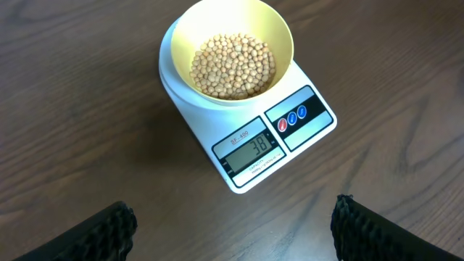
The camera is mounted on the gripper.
Looking down the gripper's axis, how far ahead of the tips is the white scale at (255, 135)? I need it in millimeters.
=> around 170 millimetres
Q: in the end effector's frame, how should the end effector translate to align with the pale-yellow bowl at (214, 17)? I need it in millimeters.
=> 21 millimetres to the left, then 71 millimetres up
In this wrist-cam shot, is the white scale at (255, 135) on the left or the right side of the fingers?
=> right
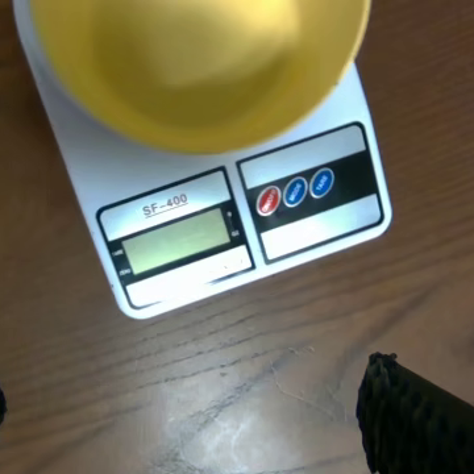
Looking down the gripper's axis, how far ahead of the tips is the pale-yellow round shallow bowl at (199, 74)? I need it in millimeters.
=> around 133 millimetres
Q: in the end effector's frame, how should the end effector translate to align with the pale-yellow round shallow bowl at (199, 74)? I need it in millimeters.
=> 9 millimetres to the right, then 54 millimetres up
In this wrist-cam shot, is the scale at (206, 223) on the left or the right side of the fingers?
=> right
